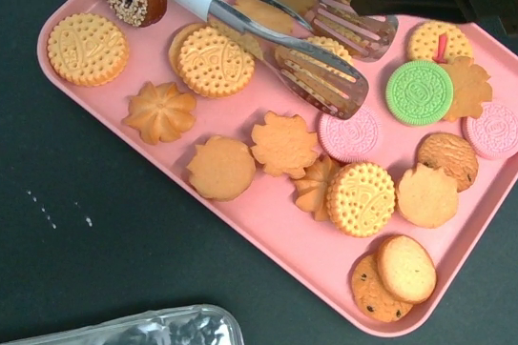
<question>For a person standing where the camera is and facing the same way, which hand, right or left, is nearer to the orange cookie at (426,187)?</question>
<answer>right</answer>
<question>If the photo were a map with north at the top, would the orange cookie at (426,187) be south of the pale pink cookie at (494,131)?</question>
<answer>yes</answer>
